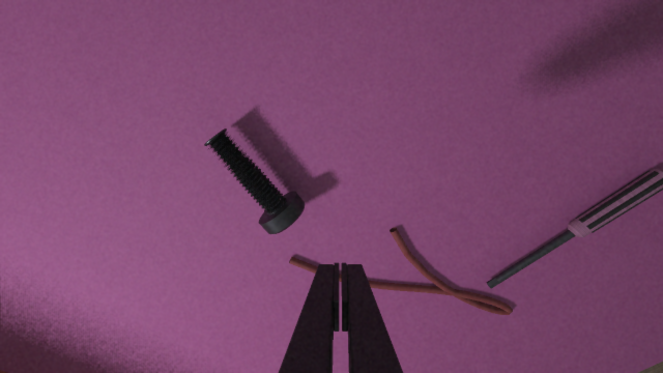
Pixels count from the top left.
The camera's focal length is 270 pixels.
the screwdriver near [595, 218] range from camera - 0.220 m
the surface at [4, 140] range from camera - 0.224 m
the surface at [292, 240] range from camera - 0.255 m
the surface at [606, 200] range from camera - 0.220 m
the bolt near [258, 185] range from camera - 0.202 m
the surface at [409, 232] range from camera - 0.246 m
